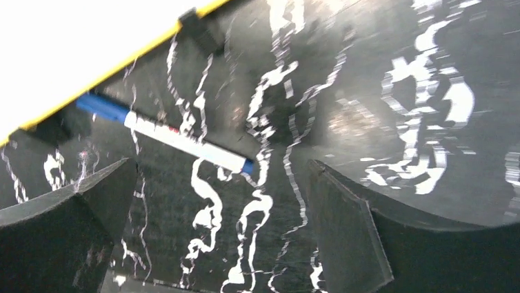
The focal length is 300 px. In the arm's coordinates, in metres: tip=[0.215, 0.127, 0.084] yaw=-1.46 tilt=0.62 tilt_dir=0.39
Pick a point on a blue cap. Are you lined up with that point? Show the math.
Blue cap: at (247, 167)
Spot straight below the gripper: (242, 128)
Error right in the picture: about 0.004 m
Error up in the picture: about -0.031 m
Picture right, in the arm's axes = (cos(yaw), sin(yaw)) = (cos(-1.46), sin(-1.46)) = (0.111, -0.994)
Picture up, in the arm's axes = (-sin(yaw), cos(yaw)) = (0.994, 0.111)
Move = error right * picture right + error up * picture up = 0.004 * (0.111, -0.994) + (-0.031) * (0.994, 0.111) = (-0.030, -0.007) m
New position = tip + move = (0.215, 0.127) + (-0.030, -0.007) = (0.185, 0.120) m
Distance to move = sqrt((-0.030)^2 + (-0.007)^2) = 0.031 m
Lined up (within 0.02 m)? 0.031 >= 0.02, so no
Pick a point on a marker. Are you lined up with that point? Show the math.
Marker: at (91, 103)
Spot straight below the gripper: (242, 128)
Error right in the picture: about -0.112 m
Error up in the picture: about 0.017 m
Picture right, in the arm's axes = (cos(yaw), sin(yaw)) = (cos(-1.46), sin(-1.46)) = (0.111, -0.994)
Picture up, in the arm's axes = (-sin(yaw), cos(yaw)) = (0.994, 0.111)
Move = error right * picture right + error up * picture up = -0.112 * (0.111, -0.994) + 0.017 * (0.994, 0.111) = (0.004, 0.113) m
New position = tip + move = (0.215, 0.127) + (0.004, 0.113) = (0.219, 0.240) m
Distance to move = sqrt(0.004^2 + 0.113^2) = 0.113 m
Lined up (within 0.02 m)? 0.113 >= 0.02, so no
